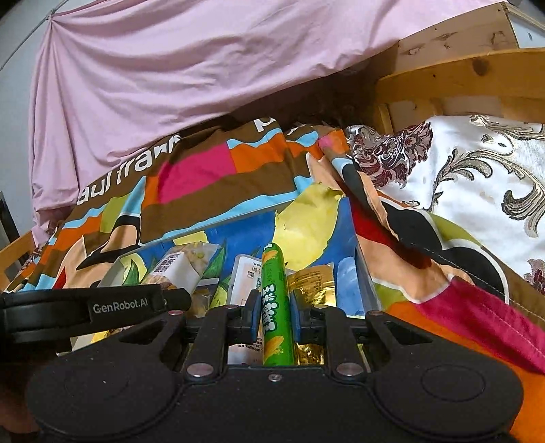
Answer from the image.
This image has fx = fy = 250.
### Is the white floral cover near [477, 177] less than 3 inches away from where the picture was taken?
No.

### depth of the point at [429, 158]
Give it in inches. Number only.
8.9

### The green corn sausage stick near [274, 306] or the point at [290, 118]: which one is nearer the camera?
green corn sausage stick near [274, 306]

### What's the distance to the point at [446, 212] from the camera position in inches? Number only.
6.4

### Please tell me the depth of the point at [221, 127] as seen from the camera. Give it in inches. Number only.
20.3

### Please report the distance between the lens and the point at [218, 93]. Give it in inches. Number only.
18.3

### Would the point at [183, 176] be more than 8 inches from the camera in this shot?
Yes.

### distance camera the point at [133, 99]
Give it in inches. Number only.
20.8

